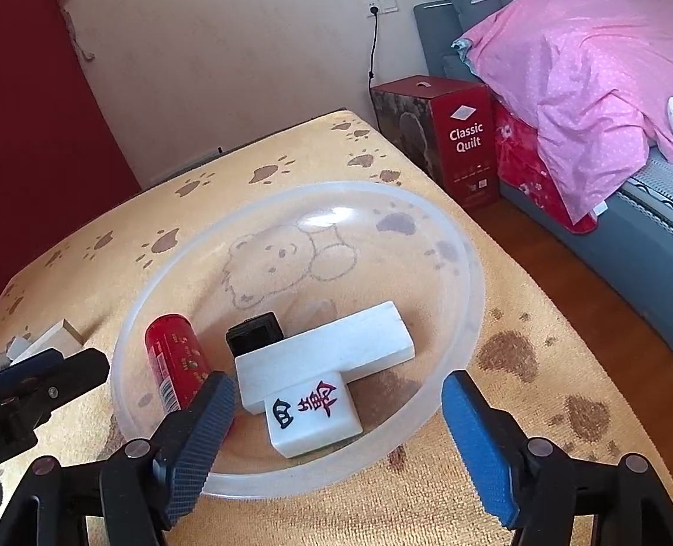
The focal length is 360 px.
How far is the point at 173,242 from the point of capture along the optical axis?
14.01 inches

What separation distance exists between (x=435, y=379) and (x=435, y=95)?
126.4cm

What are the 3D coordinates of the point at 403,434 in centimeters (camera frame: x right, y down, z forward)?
(2.4, 5.8, 11.8)

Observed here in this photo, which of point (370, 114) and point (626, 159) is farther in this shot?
point (370, 114)

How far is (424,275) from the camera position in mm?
219

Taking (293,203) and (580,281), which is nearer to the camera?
(293,203)

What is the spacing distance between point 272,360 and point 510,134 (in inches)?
53.32

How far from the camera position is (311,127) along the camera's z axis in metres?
0.51

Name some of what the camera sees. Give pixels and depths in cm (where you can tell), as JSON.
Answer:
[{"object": "pink quilt", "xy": [601, 62], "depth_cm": 65.3}, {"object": "clear plastic bowl", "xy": [461, 243]}, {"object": "red box", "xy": [444, 138], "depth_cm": 121.2}, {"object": "black ribbed cap", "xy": [253, 330], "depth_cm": 18.8}, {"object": "mahjong tile", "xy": [312, 414], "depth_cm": 14.7}, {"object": "red tube", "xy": [172, 357], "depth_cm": 18.4}]

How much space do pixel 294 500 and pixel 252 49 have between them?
5.573 feet

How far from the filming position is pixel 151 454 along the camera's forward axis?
69mm

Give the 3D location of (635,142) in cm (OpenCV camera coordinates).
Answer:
(79.5, -35.5, 66.8)

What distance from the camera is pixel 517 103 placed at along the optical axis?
3.478ft

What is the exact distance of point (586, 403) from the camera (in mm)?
128

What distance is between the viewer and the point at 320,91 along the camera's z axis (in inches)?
60.60

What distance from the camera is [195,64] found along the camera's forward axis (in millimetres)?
1346

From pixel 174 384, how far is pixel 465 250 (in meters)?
0.17

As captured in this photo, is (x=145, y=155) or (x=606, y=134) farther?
(x=145, y=155)
